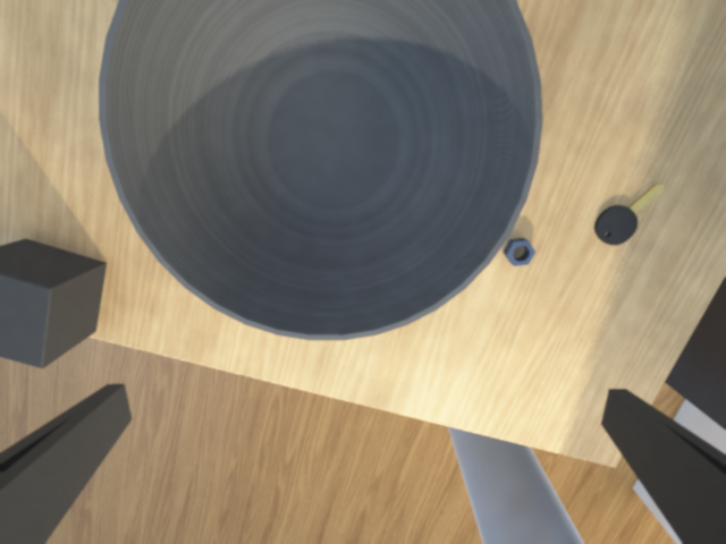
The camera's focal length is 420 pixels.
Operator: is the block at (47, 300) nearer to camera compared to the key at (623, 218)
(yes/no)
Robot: yes
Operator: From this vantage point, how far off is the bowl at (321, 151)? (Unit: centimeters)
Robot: Around 25.0 cm.
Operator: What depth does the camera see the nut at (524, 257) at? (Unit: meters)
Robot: 0.269 m from the camera.
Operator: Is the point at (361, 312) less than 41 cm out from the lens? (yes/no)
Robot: yes
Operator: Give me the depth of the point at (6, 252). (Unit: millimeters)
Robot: That's 245 mm.
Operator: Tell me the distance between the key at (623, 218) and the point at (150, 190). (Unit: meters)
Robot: Estimated: 0.275 m.
